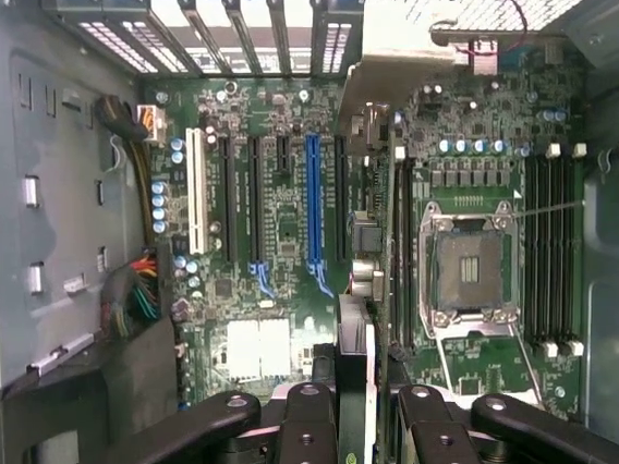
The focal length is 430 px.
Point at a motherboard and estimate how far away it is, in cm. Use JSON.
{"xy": [472, 191], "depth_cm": 31.8}
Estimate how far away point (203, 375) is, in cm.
31.1
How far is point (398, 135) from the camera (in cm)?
31.3
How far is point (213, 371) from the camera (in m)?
0.311
